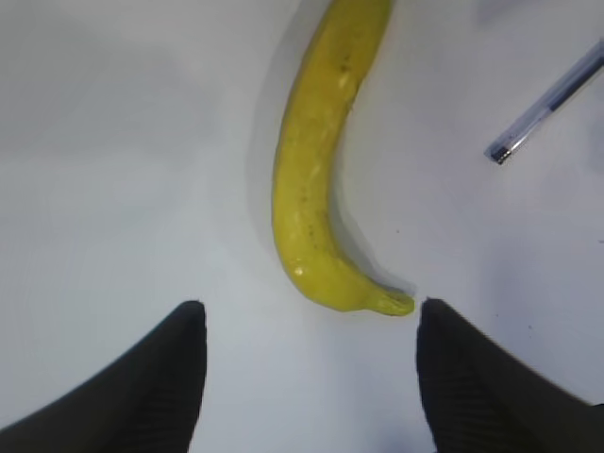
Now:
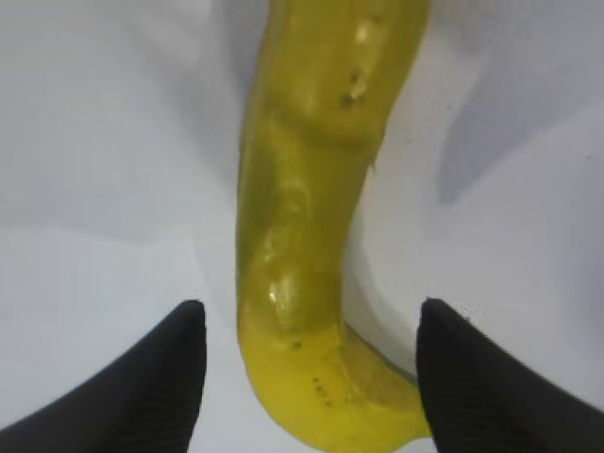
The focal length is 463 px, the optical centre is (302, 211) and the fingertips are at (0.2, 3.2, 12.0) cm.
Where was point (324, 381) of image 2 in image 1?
[314, 229]
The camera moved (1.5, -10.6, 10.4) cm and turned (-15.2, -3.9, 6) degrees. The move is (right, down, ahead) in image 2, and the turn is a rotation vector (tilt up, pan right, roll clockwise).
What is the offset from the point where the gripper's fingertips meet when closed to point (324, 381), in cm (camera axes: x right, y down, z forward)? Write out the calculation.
In image 1: (314, 229)
Lens distortion: small
Corrected for the turn = (314, 229) rotated by (15.2, 3.9, -6) degrees = (342, 101)
Shift in y = 101 − 381 = -280 px
Pixels from centre = 101 − 211 = -110 px
Depth = (focal length × move down − pixels from centre × move ahead) ÷ shift = (463 × (-10.6) − (-110) × 10.4) ÷ (-280) = (-4907.8 − (-1144)) ÷ (-280) = -3763.8 ÷ (-280) = 13.4 cm
Right of the camera = (x − centre x) × depth ÷ focal length = (324 − 302) × 13.4 ÷ 463 = 0.6 cm
Down from the camera = (y − centre y) × depth ÷ focal length = (381 − 211) × 13.4 ÷ 463 = 4.9 cm
From the fingertips = (right, down, depth) − fingertips = (0.6, 4.9, 13.4) − (0.2, 3.2, 12.0) = (0.4, 1.7, 1.4) cm
Between the fingers? no
